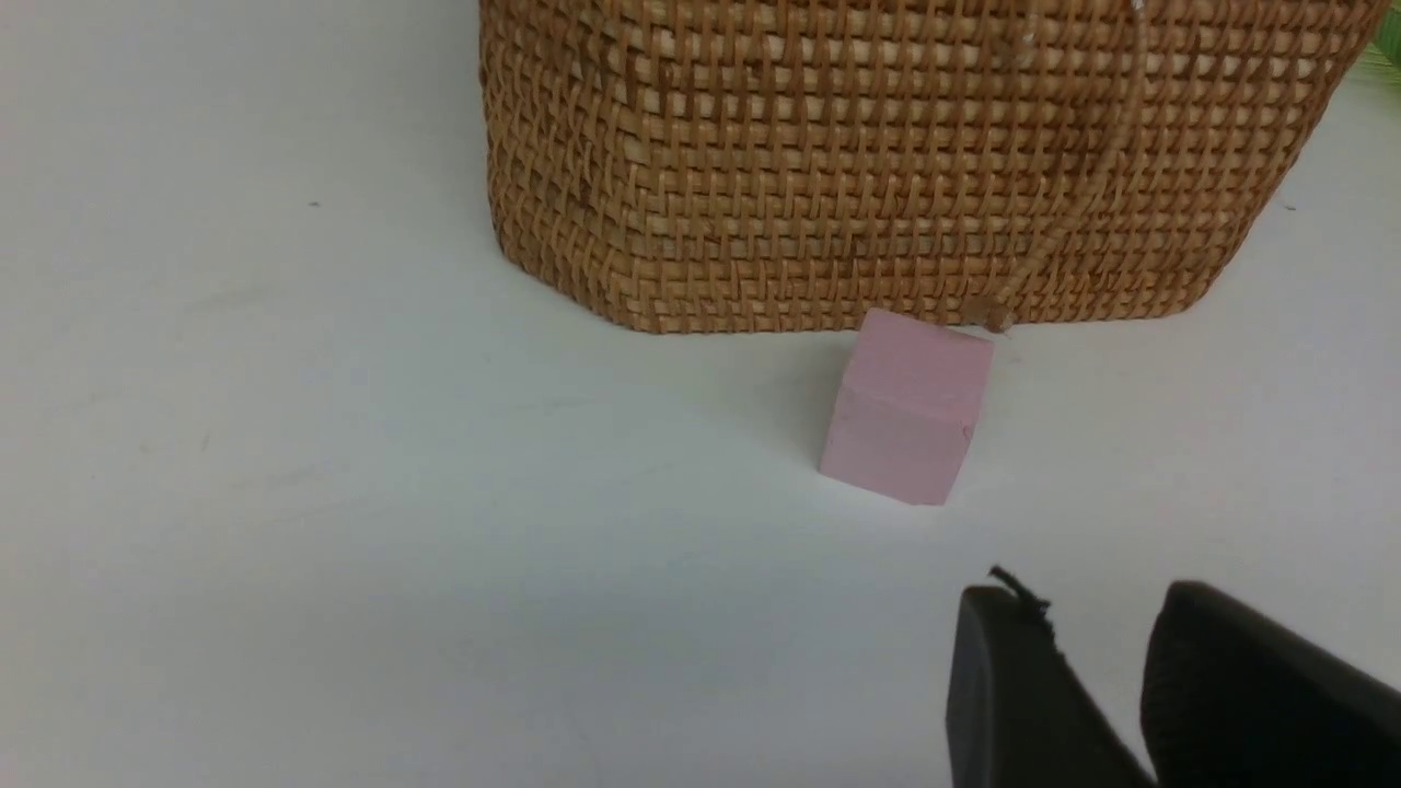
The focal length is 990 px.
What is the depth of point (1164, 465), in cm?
28.5
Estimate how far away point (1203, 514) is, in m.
0.273
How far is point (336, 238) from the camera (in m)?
0.321
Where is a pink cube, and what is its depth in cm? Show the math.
Location: (916, 370)
Edge pixels: (882, 494), (931, 325)
Size in the image = sqrt((931 - 882)**2 + (494 - 325)**2) = 176 px
True size ~ 4.7 cm
Distance = focal length * true size / size in the image = 990 * 4.7 / 176 = 26.4 cm
